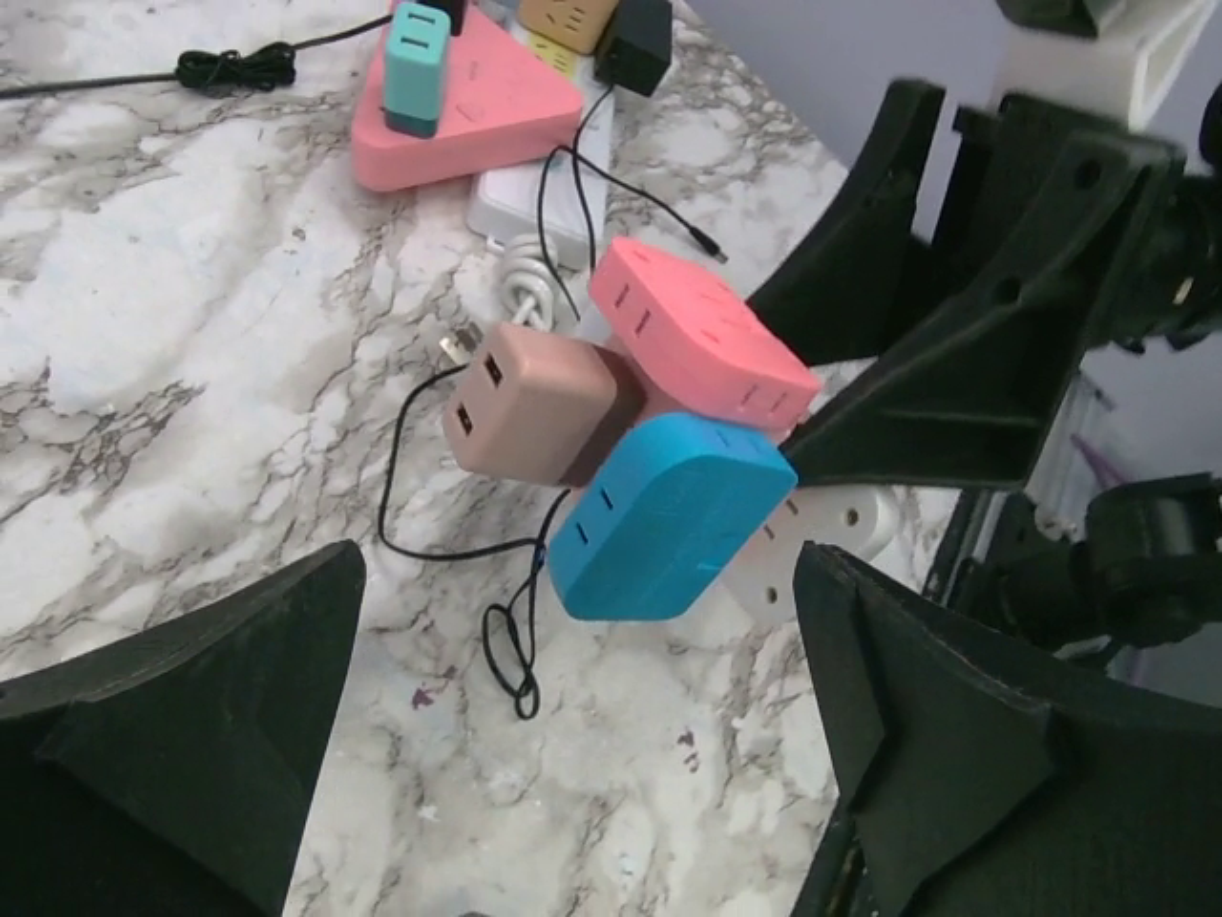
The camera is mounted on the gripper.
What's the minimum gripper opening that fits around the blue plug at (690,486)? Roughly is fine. around 0.07 m
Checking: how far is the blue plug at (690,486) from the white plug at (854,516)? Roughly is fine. around 0.08 m
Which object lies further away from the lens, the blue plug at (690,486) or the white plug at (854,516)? the white plug
